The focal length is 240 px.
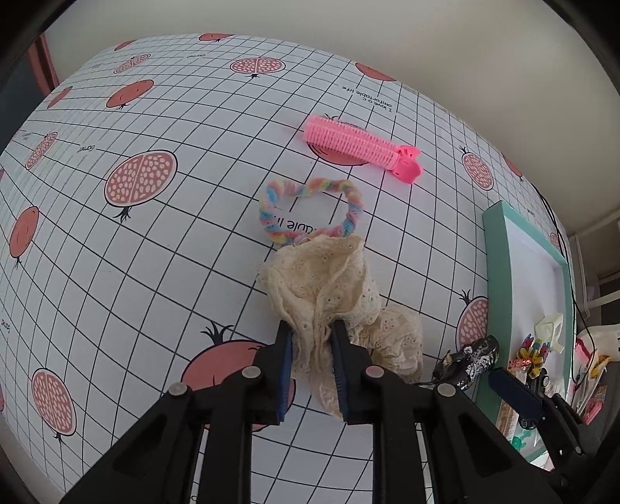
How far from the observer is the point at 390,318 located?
0.129 m

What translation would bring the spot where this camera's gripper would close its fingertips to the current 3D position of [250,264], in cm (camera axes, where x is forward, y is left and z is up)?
(1.8, 3.7, 3.6)

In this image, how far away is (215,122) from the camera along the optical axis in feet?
0.588

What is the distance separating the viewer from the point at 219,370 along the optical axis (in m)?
0.125

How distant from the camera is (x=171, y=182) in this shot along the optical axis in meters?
0.154

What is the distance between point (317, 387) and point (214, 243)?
0.109m

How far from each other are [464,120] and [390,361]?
1.484 ft

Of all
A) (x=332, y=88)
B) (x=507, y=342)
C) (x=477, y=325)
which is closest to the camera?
(x=507, y=342)

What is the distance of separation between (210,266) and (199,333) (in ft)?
0.141

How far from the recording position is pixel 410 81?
0.298 m

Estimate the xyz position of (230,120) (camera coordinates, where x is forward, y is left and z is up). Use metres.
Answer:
(0.182, 0.073, 0.135)

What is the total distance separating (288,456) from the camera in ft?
0.379

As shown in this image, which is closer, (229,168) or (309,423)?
(309,423)

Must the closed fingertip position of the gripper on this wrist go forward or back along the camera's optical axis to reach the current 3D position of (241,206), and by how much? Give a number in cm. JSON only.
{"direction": "forward", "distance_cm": 2.9}

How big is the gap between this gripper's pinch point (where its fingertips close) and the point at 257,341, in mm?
33

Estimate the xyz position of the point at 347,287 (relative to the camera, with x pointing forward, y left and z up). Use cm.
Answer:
(11.3, -1.8, -1.0)

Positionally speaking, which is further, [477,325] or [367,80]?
[367,80]

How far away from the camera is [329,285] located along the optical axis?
112 millimetres

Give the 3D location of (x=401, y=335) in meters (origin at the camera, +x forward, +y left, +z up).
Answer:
(0.125, -0.053, -0.040)

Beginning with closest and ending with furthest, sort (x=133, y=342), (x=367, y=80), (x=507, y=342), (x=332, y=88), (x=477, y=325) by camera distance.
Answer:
(x=133, y=342), (x=507, y=342), (x=477, y=325), (x=332, y=88), (x=367, y=80)

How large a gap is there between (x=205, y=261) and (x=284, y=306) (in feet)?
0.224

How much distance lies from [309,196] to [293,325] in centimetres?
10.2

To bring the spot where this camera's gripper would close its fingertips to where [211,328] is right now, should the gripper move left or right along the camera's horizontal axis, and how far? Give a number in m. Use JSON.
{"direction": "left", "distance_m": 0.058}

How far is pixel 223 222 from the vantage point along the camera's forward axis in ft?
0.501

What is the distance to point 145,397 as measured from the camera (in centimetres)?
10.8

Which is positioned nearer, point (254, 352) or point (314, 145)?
point (254, 352)

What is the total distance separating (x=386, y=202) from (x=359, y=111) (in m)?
0.124
